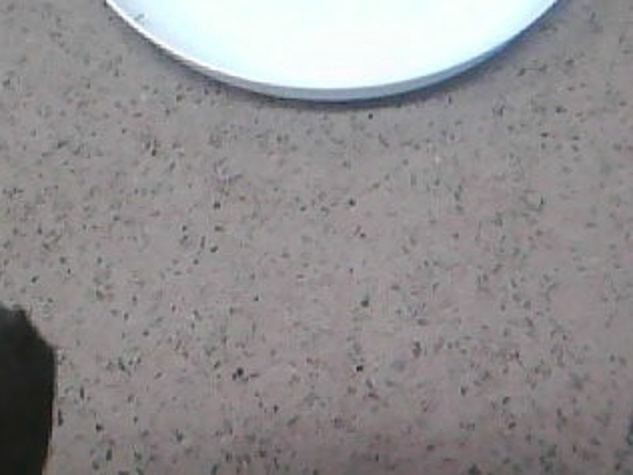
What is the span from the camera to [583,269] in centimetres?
28.5

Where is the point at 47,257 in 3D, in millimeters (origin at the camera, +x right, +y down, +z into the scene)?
(-79, 6, 293)

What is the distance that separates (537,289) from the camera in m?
0.283

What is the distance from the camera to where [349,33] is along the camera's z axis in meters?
0.326

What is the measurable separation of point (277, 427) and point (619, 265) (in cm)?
10.9

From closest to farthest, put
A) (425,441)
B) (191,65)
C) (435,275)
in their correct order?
1. (425,441)
2. (435,275)
3. (191,65)

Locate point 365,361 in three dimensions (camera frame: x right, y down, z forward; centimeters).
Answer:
(1.4, 3.4, 27.6)

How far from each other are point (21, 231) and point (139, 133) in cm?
4.7

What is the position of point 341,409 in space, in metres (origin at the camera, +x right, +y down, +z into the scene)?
(0.007, 0.046, 0.270)

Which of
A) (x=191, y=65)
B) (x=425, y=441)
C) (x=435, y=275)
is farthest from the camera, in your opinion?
(x=191, y=65)

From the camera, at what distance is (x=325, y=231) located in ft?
0.965

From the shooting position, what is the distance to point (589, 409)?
26.7cm

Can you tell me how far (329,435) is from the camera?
26.7 centimetres

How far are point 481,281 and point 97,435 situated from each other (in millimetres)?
114

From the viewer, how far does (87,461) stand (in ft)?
0.873

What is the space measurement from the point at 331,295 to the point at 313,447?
43mm

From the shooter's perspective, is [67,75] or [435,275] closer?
[435,275]

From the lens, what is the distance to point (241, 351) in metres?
0.278

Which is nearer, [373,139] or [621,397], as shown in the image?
[621,397]

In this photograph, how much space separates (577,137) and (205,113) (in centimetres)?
11.9

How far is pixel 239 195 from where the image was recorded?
0.301 metres

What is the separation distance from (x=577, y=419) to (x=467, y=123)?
98 mm

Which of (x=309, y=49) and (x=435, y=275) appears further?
(x=309, y=49)
